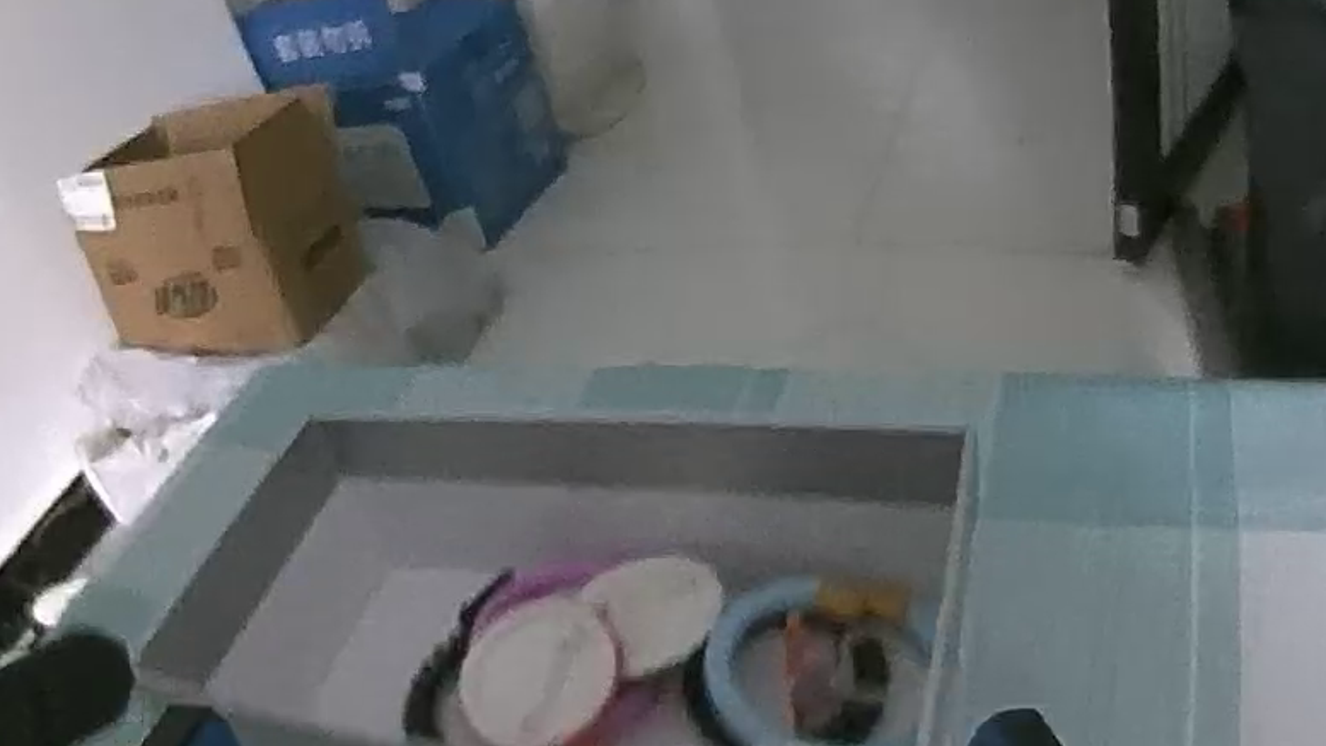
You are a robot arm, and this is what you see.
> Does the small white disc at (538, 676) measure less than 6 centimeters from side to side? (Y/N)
Y
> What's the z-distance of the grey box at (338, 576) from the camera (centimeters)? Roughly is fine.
Close to 30 centimeters.
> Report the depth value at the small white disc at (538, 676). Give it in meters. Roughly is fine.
That's 0.24 meters.
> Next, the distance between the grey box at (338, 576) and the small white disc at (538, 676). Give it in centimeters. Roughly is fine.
They're about 8 centimeters apart.
